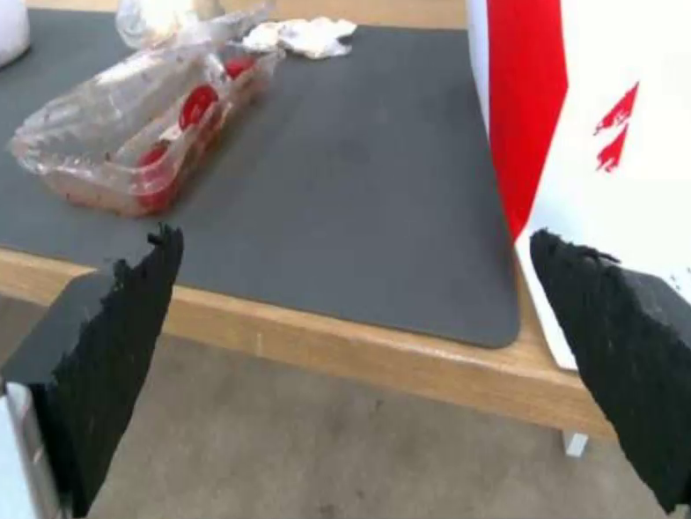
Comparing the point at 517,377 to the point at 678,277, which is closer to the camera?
the point at 678,277

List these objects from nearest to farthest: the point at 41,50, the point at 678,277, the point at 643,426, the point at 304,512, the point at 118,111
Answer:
1. the point at 643,426
2. the point at 678,277
3. the point at 118,111
4. the point at 41,50
5. the point at 304,512

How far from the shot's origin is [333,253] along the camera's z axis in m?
0.251

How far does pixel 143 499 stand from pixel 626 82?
1.072m

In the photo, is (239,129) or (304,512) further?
(304,512)

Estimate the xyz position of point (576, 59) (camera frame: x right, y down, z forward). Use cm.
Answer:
(8.1, -5.3, 15.2)

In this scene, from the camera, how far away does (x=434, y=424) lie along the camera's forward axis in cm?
110.1

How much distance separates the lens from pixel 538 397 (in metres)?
0.201

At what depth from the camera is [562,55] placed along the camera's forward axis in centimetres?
15.8

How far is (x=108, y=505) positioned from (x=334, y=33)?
0.918 meters

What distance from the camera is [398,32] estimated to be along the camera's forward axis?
51.2 centimetres

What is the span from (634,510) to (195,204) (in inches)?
43.32

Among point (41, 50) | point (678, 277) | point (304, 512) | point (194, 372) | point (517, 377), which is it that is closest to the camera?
point (678, 277)

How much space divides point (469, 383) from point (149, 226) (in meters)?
0.200

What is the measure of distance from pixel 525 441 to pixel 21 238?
1.096 m

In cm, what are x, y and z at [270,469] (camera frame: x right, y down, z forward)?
(-17.6, 36.8, 100.8)

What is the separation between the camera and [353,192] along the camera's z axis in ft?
0.955

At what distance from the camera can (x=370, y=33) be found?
1.661 ft

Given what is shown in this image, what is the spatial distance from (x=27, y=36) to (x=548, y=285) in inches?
22.60

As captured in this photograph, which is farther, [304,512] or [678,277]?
[304,512]

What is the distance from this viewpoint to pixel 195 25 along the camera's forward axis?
0.424 meters

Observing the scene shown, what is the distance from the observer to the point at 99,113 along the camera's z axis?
307 mm

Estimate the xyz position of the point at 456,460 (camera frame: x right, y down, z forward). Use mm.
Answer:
(262, 357, 1038)
